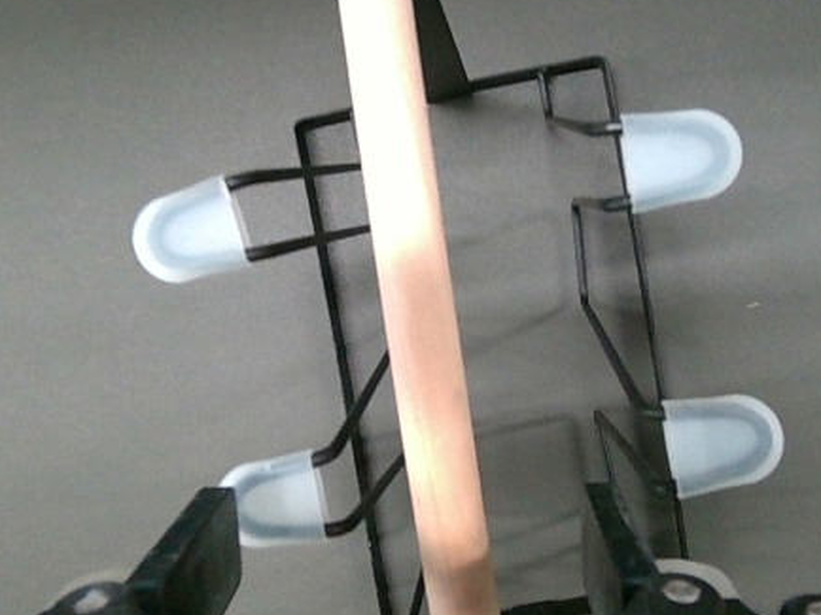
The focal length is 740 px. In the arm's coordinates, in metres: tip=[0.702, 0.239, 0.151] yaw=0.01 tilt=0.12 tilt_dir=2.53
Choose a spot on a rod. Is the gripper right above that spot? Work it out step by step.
Rod: pixel (413, 260)
Going straight down, the gripper lands at: (467, 405)
Gap right in the picture ≈ 0.007 m (measured parallel to the ground, though from here the point appears left of the landing spot)
Gap up in the picture ≈ 0.064 m
Picture right, in the arm's axes = (cos(yaw), sin(yaw)) = (cos(0.01), sin(0.01)) = (1.000, 0.010)
Picture up, in the arm's axes = (-sin(yaw), cos(yaw)) = (-0.010, 1.000)
Move = gap right × picture right + gap up × picture up = 0.007 × (1.000, 0.010) + 0.064 × (-0.010, 1.000) = (0.006, 0.064) m
Target = tip + move = (0.702, 0.239) + (0.006, 0.064) = (0.708, 0.303) m
Distance to move = √(0.006² + 0.064²) = 0.064 m
Lined up (within 0.02 m)? 0.064 ≥ 0.02, so no
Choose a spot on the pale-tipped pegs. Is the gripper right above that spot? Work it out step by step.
Pale-tipped pegs: pixel (186, 228)
Going straight down, the gripper lands at: (467, 405)
Gap right in the picture ≈ -0.044 m
Gap up in the picture ≈ 0.071 m
Picture right, in the arm's axes = (cos(yaw), sin(yaw)) = (cos(0.01), sin(0.01)) = (1.000, 0.010)
Picture up, in the arm's axes = (-sin(yaw), cos(yaw)) = (-0.010, 1.000)
Move = gap right × picture right + gap up × picture up = -0.044 × (1.000, 0.010) + 0.071 × (-0.010, 1.000) = (-0.045, 0.071) m
Target = tip + move = (0.702, 0.239) + (-0.045, 0.071) = (0.657, 0.310) m
Distance to move = √((-0.045)² + 0.071²) = 0.084 m
Lined up (within 0.02 m)? 0.084 ≥ 0.02, so no
